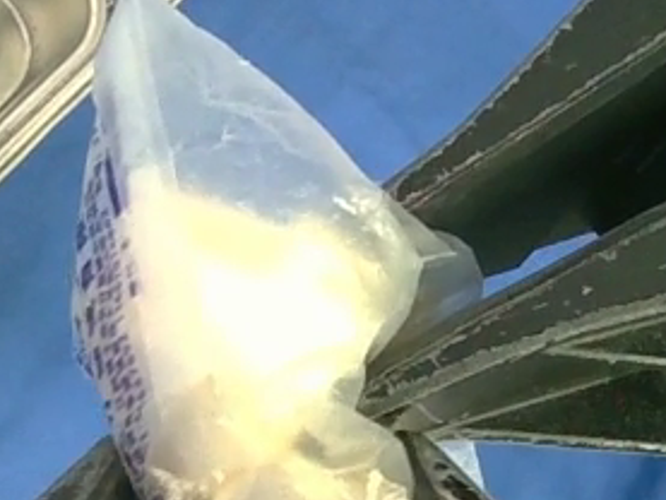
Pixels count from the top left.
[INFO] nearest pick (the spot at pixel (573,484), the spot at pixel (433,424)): the spot at pixel (433,424)
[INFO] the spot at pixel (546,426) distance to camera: 16 centimeters
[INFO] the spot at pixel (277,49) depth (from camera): 45 centimeters
